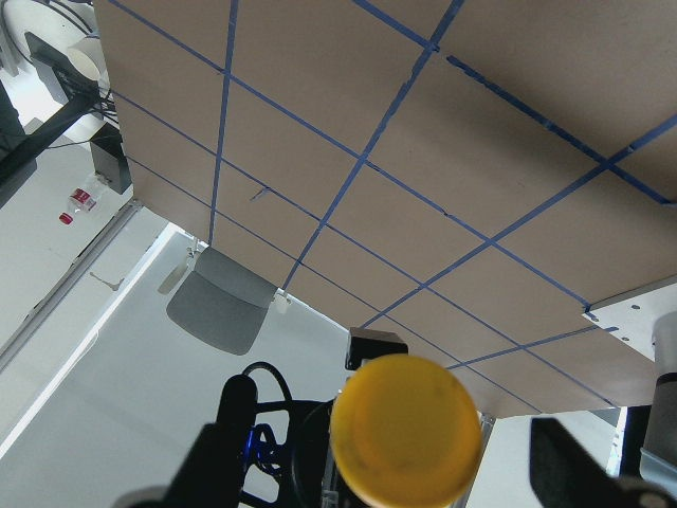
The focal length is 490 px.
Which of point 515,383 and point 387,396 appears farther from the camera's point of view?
point 515,383

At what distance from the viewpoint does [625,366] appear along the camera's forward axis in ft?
2.874

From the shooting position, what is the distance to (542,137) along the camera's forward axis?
0.568 m

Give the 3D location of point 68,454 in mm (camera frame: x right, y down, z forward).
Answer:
(-1147, 844, 2061)

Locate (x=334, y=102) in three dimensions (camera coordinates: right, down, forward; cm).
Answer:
(-0.8, -21.0, 68.0)

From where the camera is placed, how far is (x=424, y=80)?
581mm

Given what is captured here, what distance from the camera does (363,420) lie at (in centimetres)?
12.3

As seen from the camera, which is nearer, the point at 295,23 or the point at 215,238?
the point at 295,23

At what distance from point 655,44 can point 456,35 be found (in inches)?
7.19

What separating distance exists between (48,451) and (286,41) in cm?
213.4

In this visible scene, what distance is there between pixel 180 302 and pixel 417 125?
173.8 centimetres

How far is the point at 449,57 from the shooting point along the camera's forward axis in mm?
540

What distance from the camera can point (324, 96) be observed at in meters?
0.682

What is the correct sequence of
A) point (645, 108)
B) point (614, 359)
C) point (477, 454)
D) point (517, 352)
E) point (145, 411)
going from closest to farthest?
point (477, 454)
point (645, 108)
point (614, 359)
point (517, 352)
point (145, 411)

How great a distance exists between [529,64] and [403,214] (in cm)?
35.4

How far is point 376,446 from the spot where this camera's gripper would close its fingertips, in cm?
4.2

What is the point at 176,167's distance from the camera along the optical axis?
1.081 metres

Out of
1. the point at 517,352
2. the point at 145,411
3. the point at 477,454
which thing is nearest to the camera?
the point at 477,454

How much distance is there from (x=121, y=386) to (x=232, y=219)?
138.8cm

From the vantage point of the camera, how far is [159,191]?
123.5cm

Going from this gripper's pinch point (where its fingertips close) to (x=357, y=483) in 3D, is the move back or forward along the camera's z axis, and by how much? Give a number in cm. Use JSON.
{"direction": "back", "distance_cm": 4.1}

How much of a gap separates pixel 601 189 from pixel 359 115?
32.1cm

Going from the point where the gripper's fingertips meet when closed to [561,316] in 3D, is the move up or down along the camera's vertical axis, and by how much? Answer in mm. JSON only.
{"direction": "down", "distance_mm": 51}

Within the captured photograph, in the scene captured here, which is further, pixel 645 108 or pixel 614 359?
pixel 614 359

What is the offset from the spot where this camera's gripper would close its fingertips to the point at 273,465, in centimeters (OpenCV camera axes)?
(-5.4, 7.4, 14.7)

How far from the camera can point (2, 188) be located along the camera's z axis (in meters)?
1.051

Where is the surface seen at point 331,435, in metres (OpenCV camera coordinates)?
(-0.002, 0.047, 0.126)
